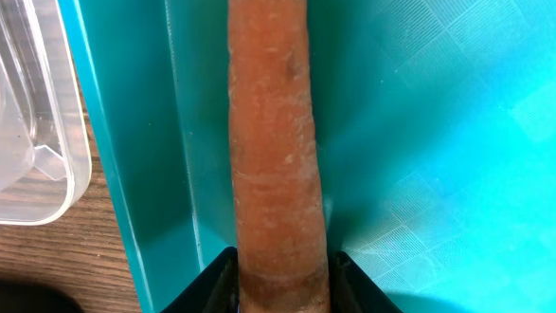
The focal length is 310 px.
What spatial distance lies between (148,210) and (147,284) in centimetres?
2.6

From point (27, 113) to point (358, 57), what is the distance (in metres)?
0.094

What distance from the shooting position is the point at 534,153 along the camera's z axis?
2.93 inches

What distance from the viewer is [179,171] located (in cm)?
9.3

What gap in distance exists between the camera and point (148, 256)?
94 mm

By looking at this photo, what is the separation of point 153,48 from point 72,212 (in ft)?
0.239

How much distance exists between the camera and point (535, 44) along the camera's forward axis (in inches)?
2.56

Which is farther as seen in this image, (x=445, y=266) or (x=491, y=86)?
(x=445, y=266)

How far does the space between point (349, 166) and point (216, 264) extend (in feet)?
0.143

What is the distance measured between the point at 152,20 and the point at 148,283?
0.077 metres

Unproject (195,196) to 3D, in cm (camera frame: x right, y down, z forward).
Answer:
(-2.6, 1.3, 9.8)

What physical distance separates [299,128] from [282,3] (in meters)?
0.027

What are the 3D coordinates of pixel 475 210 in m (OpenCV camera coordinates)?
(0.055, 0.015, 0.084)

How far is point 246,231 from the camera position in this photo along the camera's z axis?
7.9cm

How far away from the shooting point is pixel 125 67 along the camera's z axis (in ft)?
0.239

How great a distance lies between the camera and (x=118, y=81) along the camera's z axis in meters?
0.073

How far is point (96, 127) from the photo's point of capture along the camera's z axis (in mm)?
74

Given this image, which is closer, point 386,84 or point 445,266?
point 386,84

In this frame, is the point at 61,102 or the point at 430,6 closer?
the point at 430,6

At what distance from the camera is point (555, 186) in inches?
3.04

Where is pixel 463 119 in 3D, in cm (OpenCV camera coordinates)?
(4.5, -0.9, 7.3)
